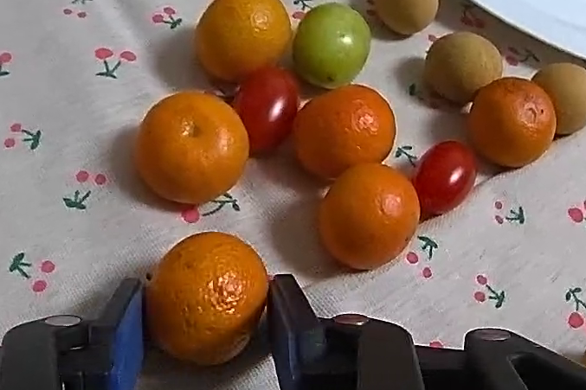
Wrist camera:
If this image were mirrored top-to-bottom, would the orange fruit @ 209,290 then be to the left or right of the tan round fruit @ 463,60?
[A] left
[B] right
[A]
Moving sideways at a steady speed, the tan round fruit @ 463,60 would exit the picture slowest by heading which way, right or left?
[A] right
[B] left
[B]
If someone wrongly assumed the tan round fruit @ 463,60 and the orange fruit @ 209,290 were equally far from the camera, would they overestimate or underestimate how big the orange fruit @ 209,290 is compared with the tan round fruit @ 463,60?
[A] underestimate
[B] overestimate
[B]
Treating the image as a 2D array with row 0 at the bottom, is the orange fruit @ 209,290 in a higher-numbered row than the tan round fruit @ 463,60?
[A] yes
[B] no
[B]
